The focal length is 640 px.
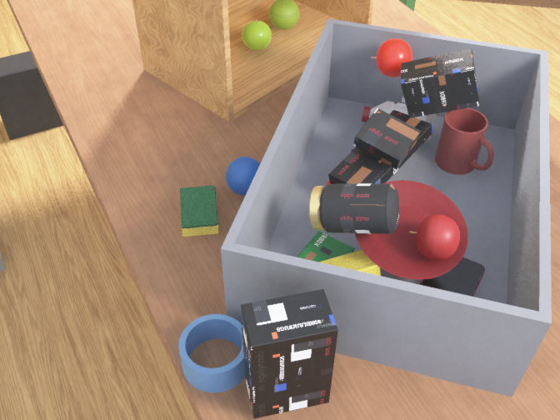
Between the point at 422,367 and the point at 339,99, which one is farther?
the point at 339,99

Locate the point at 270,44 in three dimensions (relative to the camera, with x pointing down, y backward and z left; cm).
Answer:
(-37.2, -144.2, 2.1)

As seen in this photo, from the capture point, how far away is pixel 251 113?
50.50 inches

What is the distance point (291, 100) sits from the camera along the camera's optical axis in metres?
1.029

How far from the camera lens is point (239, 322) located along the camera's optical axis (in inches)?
34.45

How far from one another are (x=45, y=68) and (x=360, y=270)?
2.901 feet

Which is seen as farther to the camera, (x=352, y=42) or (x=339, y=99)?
(x=339, y=99)

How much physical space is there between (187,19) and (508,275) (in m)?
0.717

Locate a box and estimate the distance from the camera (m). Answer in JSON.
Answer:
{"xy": [440, 83], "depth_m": 1.062}

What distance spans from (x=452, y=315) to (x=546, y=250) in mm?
154

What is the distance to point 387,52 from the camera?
44.55 inches

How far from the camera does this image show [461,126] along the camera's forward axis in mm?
1165

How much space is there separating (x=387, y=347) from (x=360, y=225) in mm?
166

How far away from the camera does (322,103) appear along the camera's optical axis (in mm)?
1272

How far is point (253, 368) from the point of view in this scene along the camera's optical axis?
741 mm

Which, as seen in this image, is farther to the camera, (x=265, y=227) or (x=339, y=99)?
(x=339, y=99)

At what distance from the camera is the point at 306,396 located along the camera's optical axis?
0.817m

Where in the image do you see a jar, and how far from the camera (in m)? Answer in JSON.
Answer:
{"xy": [355, 208], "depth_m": 0.871}

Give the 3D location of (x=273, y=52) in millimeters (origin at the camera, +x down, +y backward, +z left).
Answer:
(-350, -1420, 14)
